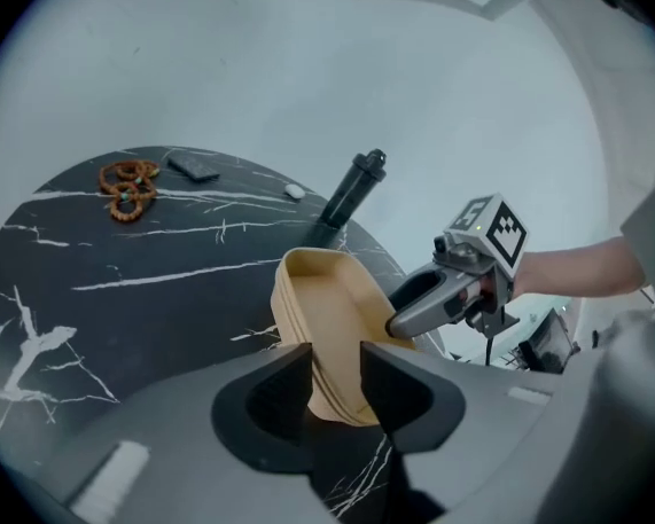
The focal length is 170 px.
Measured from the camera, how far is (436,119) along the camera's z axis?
523 millimetres

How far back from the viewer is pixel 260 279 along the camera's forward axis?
0.204 meters

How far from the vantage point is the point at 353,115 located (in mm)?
572

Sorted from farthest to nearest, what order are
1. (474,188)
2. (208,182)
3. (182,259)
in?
(474,188), (208,182), (182,259)

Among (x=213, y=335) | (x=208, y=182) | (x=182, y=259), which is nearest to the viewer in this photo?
(x=213, y=335)

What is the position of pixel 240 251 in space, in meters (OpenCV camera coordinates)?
(-0.115, -0.013, 0.216)

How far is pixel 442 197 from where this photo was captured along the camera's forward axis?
2.306ft

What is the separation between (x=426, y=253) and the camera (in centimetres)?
87.2

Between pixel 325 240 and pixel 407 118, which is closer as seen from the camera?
pixel 325 240

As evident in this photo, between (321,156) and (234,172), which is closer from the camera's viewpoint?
(234,172)

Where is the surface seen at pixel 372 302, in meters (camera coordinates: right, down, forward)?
(0.046, 0.042, 0.174)

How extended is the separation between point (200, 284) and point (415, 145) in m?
0.853

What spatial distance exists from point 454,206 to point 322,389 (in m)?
0.948

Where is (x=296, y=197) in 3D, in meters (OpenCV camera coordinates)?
(-0.084, -0.172, 0.443)

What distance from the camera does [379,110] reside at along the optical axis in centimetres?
54.7

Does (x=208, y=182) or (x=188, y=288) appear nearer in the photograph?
(x=188, y=288)

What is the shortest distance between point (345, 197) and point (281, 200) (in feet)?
0.513

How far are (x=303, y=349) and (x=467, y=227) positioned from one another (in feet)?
0.636

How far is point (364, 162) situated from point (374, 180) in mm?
50

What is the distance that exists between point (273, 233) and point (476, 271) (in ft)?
0.932

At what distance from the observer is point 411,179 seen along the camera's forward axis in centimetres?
68.7

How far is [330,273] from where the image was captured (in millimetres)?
198

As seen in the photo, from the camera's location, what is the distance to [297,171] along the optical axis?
729 millimetres
